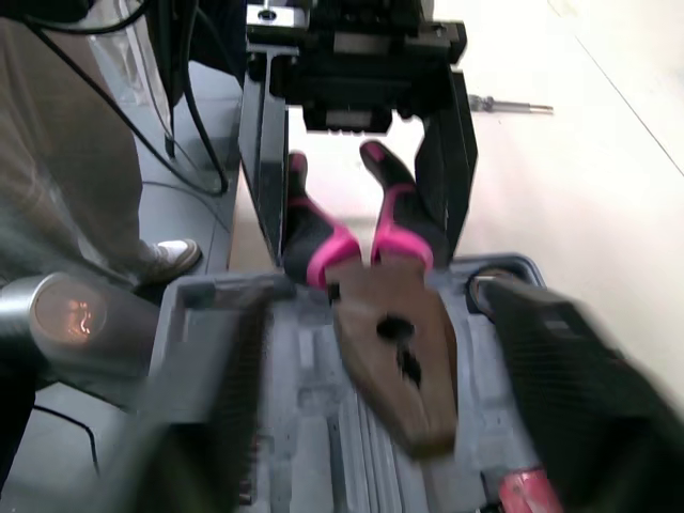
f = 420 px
- Report the depth value at point 487,266.
- approximately 288 mm
- Tell me the distance between point 464,277 and point 603,86.
- approximately 327 mm
- Which is at a greater distance from the camera, point 545,118 or point 449,423?
- point 545,118
